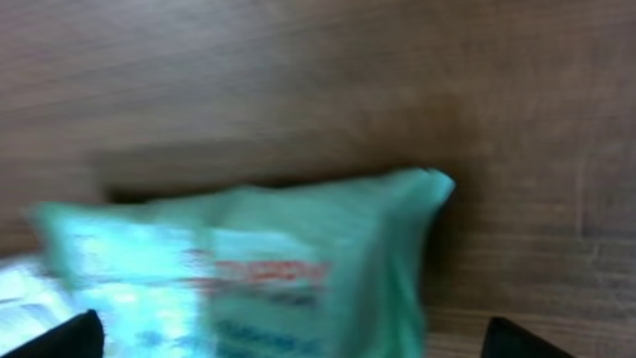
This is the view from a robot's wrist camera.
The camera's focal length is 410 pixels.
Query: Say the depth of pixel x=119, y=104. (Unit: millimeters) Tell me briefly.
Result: 126 mm from the camera.
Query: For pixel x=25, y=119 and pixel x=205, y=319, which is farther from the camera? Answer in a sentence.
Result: Pixel x=25, y=119 is deeper.
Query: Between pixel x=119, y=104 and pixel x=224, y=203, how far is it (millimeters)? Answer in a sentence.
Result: That's roughly 52 mm.
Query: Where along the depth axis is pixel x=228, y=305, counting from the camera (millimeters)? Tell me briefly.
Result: Somewhere near 105 mm.
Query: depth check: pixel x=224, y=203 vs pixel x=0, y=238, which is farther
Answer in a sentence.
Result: I think pixel x=0, y=238.
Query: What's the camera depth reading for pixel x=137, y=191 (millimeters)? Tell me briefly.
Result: Looks like 140 mm.
